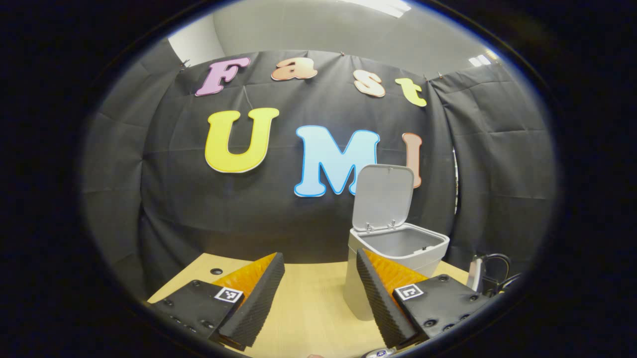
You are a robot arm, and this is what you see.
<question>The spot at (236, 105) vs the grey desktop bin located at (398, 248): is the first one nearer the camera? Reply YES or NO.</question>
<answer>NO</answer>
<question>Need to know the nearer one: the spot at (269, 242) or the spot at (236, 274).</question>
<answer>the spot at (236, 274)</answer>
<question>Given 2000 millimeters, is the spot at (337, 225) nearer the camera than that? Reply YES or NO.</question>
<answer>YES</answer>
<question>Which lies at a shorter distance from the camera: the spot at (349, 120) or the spot at (426, 273)?</question>
<answer>the spot at (426, 273)</answer>
<question>How far away does the spot at (232, 76) sit from the point where this was shot? Answer in mm.</question>
<answer>about 608 millimeters</answer>
